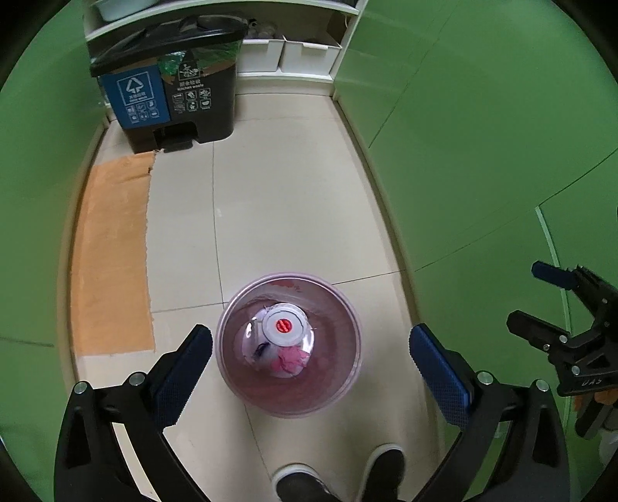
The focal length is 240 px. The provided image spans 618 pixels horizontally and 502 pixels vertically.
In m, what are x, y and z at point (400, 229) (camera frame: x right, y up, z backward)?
(0.234, 0.086, -0.592)

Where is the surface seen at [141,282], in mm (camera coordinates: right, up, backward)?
(-406, -50, -462)

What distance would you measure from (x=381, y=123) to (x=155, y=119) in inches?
24.95

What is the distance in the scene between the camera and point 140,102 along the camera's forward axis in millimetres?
384

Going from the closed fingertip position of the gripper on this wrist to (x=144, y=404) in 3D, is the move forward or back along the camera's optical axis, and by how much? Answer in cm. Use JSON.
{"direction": "back", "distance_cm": 7.7}

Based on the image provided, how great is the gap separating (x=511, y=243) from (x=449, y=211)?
158mm

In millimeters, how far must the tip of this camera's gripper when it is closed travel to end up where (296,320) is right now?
357

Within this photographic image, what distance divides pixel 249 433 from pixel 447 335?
19.61 inches

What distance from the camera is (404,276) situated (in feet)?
2.06

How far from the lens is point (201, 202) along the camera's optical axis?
1.838 ft

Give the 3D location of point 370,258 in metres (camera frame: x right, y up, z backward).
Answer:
(0.156, 0.010, -0.621)

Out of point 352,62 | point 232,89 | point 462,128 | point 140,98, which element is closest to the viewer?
point 462,128

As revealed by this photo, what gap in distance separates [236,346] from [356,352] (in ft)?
0.74

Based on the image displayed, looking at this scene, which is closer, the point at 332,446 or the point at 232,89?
the point at 332,446

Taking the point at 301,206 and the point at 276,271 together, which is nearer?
the point at 276,271

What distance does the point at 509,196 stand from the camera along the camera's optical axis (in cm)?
27.5

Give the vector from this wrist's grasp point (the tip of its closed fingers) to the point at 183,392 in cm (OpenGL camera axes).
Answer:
(-5.1, -1.8, 5.6)

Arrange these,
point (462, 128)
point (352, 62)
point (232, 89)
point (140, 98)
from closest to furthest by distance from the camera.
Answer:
point (462, 128), point (140, 98), point (232, 89), point (352, 62)

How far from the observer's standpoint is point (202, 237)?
0.53 meters

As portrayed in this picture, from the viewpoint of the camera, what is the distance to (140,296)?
452 mm

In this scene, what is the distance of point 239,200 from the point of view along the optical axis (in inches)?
23.02

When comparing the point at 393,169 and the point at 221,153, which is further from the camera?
the point at 221,153

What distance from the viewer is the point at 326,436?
44.7 centimetres

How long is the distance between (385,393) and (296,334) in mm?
285

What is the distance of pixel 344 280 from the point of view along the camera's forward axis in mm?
584

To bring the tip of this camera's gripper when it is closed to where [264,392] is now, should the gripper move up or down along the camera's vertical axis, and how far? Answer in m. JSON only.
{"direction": "down", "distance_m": 0.185}

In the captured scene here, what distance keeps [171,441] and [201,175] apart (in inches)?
27.44
